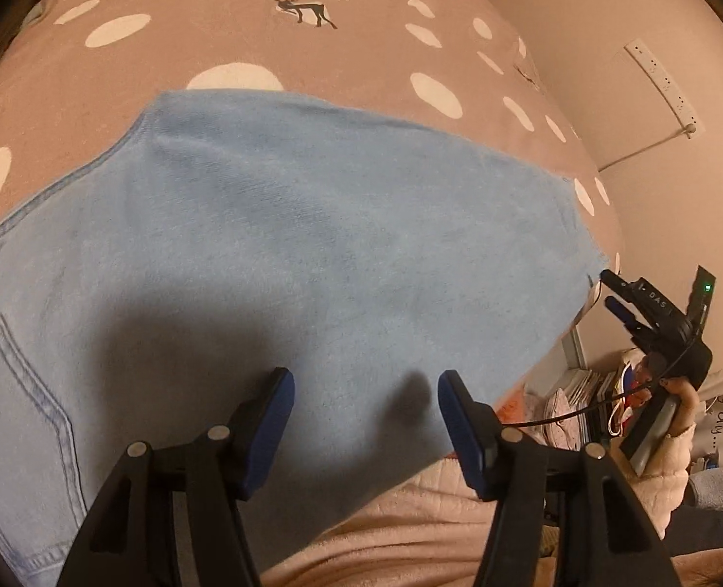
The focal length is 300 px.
The distance between the lens and the point at (x=383, y=205) is 16.2 cm.
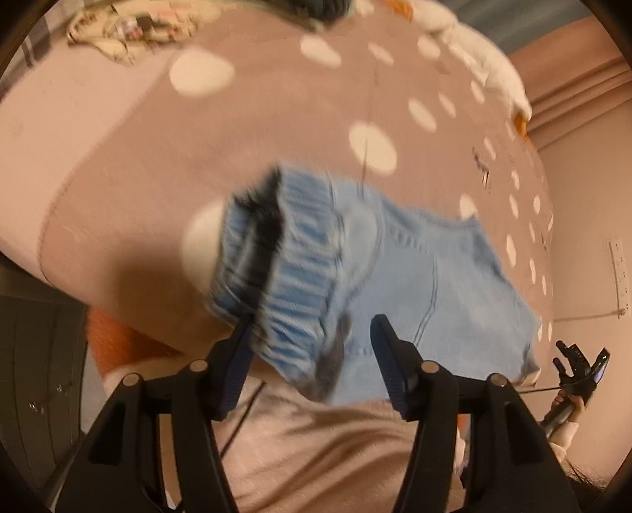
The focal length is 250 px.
The distance between the lens and the pants located at (x=396, y=284) is 18.5 cm.
